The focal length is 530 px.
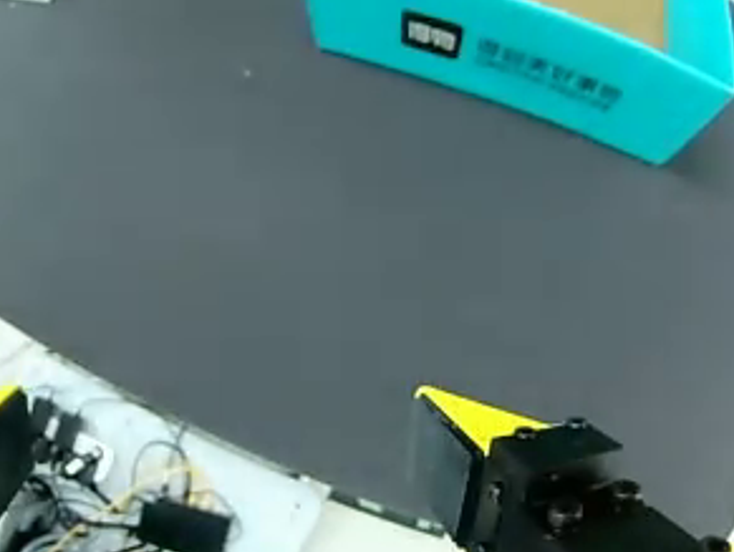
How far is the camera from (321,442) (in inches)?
18.33

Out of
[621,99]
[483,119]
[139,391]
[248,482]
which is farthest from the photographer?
[248,482]

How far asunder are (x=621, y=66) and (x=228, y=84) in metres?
0.395

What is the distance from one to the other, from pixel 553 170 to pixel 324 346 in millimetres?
282

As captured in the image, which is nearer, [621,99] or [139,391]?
[621,99]

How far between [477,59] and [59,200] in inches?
18.05

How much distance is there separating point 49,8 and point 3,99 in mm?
147

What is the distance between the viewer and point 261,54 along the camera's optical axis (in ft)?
1.754

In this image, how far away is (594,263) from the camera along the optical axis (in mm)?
493

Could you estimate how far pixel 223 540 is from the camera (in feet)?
3.391

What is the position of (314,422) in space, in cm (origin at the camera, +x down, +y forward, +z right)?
(13.1, 46.8, -4.3)

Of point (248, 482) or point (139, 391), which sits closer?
point (139, 391)

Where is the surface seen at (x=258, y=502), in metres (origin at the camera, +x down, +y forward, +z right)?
(0.499, 1.077, -0.208)

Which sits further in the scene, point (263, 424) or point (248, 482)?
point (248, 482)

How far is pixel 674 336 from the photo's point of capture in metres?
0.480

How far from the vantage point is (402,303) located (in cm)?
48.7

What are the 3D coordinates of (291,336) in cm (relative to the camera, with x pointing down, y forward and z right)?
(5.5, 48.2, -6.7)

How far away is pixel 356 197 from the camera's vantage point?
0.505m

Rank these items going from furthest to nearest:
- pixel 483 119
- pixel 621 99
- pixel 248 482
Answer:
pixel 248 482
pixel 483 119
pixel 621 99

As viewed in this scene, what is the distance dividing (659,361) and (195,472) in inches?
37.55

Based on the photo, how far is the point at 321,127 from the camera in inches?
20.40

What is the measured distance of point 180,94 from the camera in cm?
52.7

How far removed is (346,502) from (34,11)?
3.733 feet
